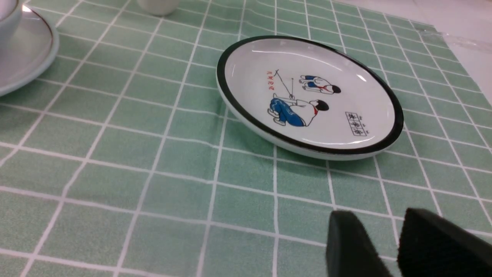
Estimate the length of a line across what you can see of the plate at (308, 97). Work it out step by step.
Real span ~ 18.7 cm
Edge pixels: (218, 64), (400, 133)
Apparent span = sqrt((400 - 218)**2 + (133 - 64)**2) = 195 px
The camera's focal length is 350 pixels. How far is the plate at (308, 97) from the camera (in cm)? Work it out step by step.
Distance from the camera = focal length * real span / apparent span = 350 * 18.7 / 195 = 33.6 cm
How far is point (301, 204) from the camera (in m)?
0.273
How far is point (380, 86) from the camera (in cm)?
38.9
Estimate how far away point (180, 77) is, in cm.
35.4
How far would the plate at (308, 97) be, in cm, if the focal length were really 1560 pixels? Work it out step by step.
Distance from the camera = focal length * real span / apparent span = 1560 * 18.7 / 195 = 149.6 cm
